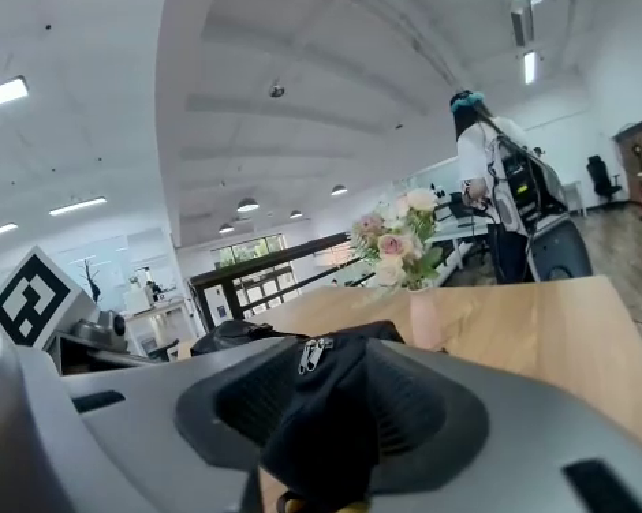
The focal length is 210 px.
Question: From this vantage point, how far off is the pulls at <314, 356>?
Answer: 0.6 feet.

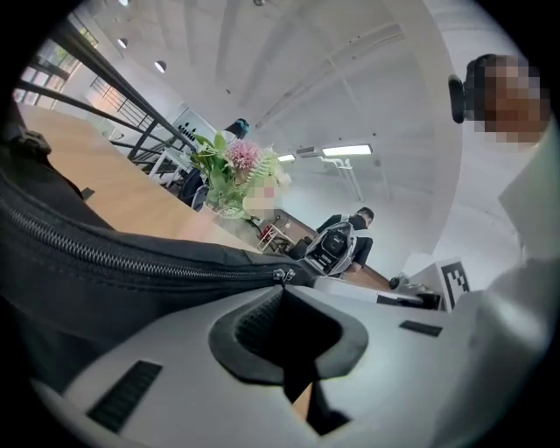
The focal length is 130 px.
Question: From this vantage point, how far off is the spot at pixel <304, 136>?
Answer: 11.5 feet.

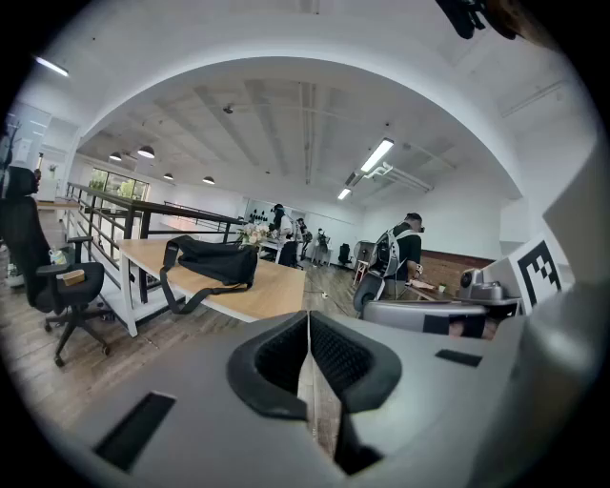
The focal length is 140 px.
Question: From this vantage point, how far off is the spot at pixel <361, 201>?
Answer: 18.3 feet.

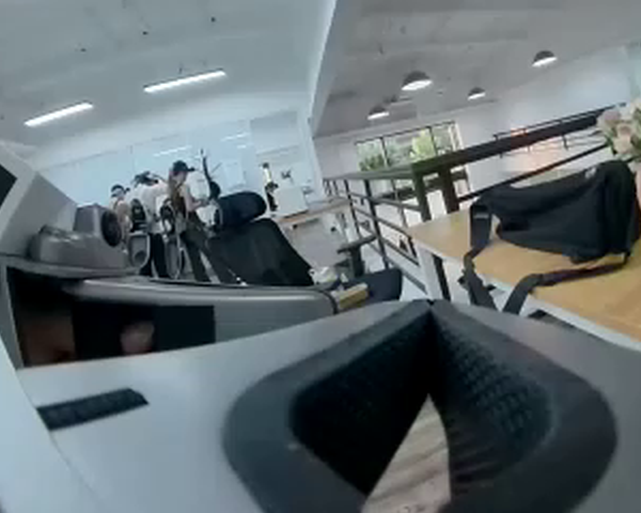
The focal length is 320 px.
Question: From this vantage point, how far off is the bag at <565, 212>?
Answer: 1.8 feet.

